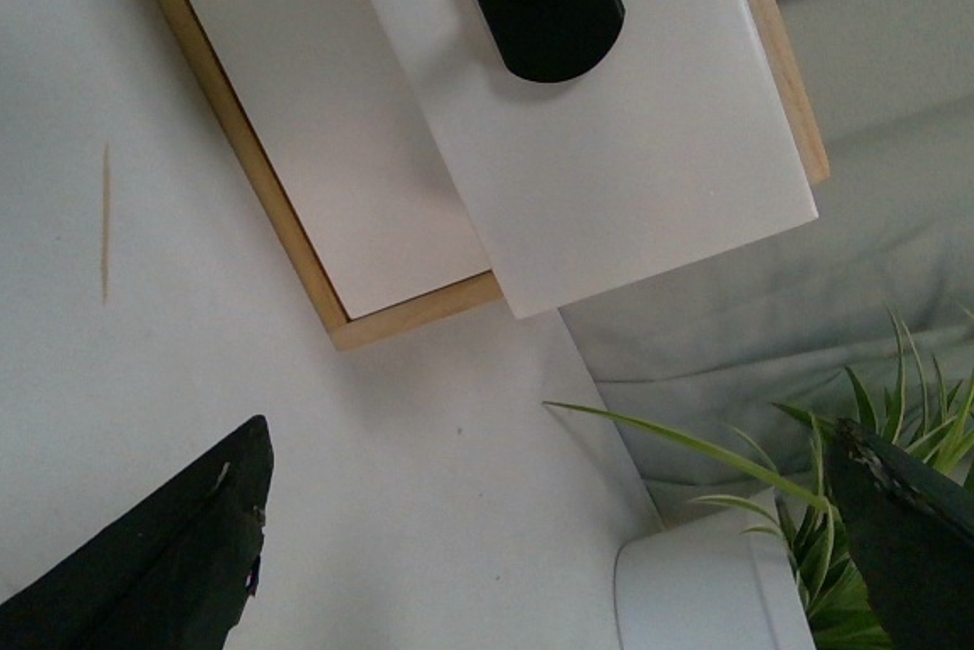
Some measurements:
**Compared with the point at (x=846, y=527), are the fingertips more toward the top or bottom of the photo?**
Top

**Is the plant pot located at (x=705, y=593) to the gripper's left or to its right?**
Right

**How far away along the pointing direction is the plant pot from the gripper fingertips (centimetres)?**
About 21.8 cm

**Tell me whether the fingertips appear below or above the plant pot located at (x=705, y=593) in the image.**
Above

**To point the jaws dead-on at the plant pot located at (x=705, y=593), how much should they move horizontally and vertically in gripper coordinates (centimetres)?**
14.6 cm right, 34.7 cm down

